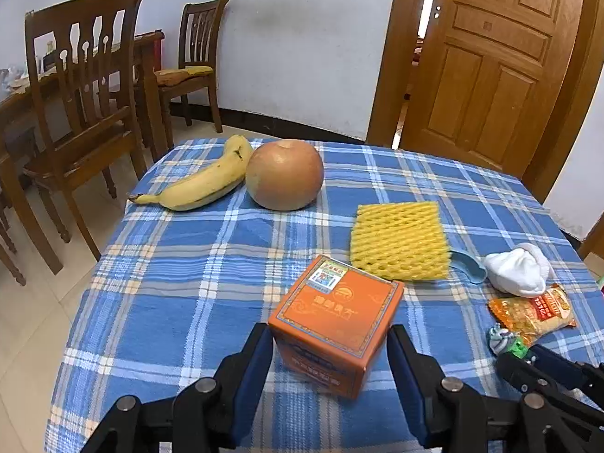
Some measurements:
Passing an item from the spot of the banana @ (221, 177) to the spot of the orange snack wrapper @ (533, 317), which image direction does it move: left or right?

Right

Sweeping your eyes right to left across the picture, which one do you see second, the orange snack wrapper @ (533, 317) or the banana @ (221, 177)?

The banana

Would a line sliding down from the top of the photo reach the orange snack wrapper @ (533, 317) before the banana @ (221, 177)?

No

